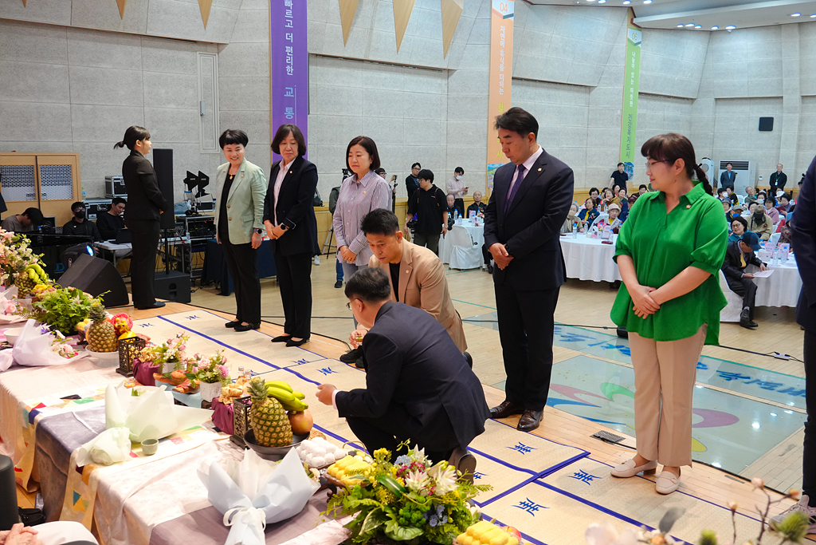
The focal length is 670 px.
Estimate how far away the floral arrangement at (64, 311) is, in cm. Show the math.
Edges: (32, 303), (100, 303)
True size ≈ 32.9 cm
Size in the image = 100 - 32 = 68 px
Distance from the camera = focal length · true size / size in the image = 670 · 32.9 / 68 = 324.2 cm
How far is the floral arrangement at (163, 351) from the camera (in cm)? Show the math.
Edges: (140, 355), (186, 347)
True size ≈ 18.1 cm
Size in the image = √((186 - 140)² + (355 - 347)²) = 47 px
Distance from the camera = focal length · true size / size in the image = 670 · 18.1 / 47 = 258.0 cm
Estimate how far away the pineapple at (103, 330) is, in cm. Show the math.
Edges: (98, 303), (103, 352)
True size ≈ 21.7 cm
Size in the image = √((103 - 98)² + (352 - 303)²) = 49 px
Distance from the camera = focal length · true size / size in the image = 670 · 21.7 / 49 = 296.7 cm
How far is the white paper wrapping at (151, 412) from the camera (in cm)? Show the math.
Edges: (104, 405), (210, 414)
True size ≈ 33.1 cm
Size in the image = √((210 - 104)² + (414 - 405)²) = 106 px
Distance from the camera = focal length · true size / size in the image = 670 · 33.1 / 106 = 209.2 cm
